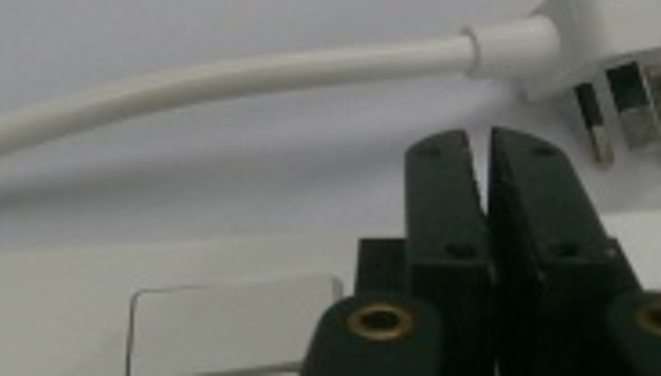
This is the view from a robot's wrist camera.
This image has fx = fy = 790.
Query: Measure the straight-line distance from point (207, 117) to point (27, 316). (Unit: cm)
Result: 7 cm.
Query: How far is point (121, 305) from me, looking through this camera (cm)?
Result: 11 cm.
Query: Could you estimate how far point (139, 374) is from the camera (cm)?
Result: 11 cm.
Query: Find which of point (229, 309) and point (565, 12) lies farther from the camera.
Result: Point (565, 12).
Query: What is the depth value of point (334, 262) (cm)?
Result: 12 cm.
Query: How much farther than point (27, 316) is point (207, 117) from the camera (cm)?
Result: 5 cm.
